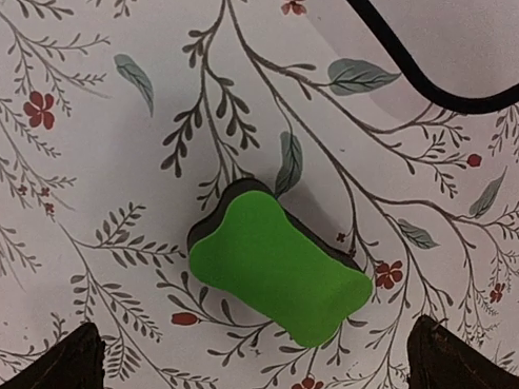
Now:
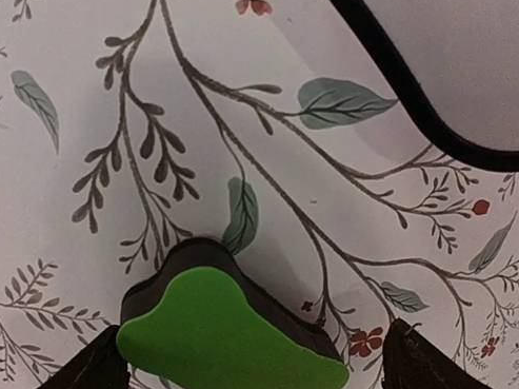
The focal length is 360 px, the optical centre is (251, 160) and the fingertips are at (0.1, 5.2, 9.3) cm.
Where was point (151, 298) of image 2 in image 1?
[214, 222]
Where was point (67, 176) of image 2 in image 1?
[159, 133]
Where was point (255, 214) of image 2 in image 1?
[300, 159]
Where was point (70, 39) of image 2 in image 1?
[161, 31]
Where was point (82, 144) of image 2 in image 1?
[172, 108]
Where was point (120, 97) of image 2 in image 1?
[201, 73]
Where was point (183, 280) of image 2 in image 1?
[239, 202]
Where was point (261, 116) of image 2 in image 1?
[302, 86]
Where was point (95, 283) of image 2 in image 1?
[175, 220]
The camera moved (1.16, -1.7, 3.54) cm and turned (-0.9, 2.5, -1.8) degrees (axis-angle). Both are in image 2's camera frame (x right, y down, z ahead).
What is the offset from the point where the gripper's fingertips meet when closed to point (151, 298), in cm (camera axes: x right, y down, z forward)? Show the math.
Match in image 1: (214, 222)
Lens distortion: too large to triangulate
Estimated depth ≈ 8.7 cm
Right of the camera ≈ -2.6 cm
Down from the camera ≈ 3.6 cm
From the fingertips = (right, down, depth) − fingertips = (-2.6, 3.6, 8.7) − (0.1, 5.2, 9.3) = (-2.7, -1.6, -0.6) cm
Would the fingertips close on that exact spot? no
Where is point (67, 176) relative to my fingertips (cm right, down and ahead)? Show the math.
Match in image 1: (159, 133)
Lens distortion: too large to triangulate
Estimated depth ≈ 8.8 cm
Right of the camera ≈ -4.9 cm
Down from the camera ≈ 0.4 cm
From the fingertips = (right, down, depth) − fingertips = (-4.9, 0.4, 8.8) − (0.1, 5.2, 9.3) = (-5.0, -4.8, -0.5) cm
Would the fingertips close on that exact spot? no
